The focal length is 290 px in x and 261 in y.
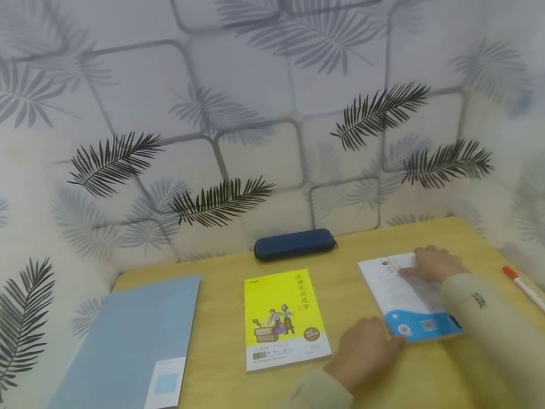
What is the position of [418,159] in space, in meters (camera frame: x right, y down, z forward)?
(0.370, -0.127, 0.728)

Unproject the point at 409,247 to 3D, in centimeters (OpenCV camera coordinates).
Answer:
(36.0, 12.6, 75.5)

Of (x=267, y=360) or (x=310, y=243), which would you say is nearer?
(x=267, y=360)

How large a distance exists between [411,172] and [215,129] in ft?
1.654

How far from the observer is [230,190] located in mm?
745

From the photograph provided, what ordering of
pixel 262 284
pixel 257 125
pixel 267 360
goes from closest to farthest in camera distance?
pixel 267 360 < pixel 257 125 < pixel 262 284

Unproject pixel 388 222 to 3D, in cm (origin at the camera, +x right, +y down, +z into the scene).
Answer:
(33.7, 5.7, 83.7)

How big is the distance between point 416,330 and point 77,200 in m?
0.803

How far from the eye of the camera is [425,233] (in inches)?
31.40

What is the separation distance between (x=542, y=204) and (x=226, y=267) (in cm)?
72.3

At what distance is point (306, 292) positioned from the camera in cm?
68.3

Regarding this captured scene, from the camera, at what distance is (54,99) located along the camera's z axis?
0.583 metres

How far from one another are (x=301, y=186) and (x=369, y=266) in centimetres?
27.7

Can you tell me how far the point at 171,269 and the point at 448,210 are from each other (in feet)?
2.677

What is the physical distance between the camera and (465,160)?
0.725 metres

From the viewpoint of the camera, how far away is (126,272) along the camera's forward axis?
2.736 feet

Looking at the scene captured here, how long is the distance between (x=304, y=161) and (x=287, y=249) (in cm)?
26.9

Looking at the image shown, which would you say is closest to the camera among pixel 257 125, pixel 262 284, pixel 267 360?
pixel 267 360

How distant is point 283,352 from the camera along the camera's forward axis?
1.879ft

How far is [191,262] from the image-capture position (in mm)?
854

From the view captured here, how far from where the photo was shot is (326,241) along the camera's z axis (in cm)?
79.0

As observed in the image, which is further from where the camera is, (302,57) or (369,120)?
(369,120)

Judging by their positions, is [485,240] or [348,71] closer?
[348,71]
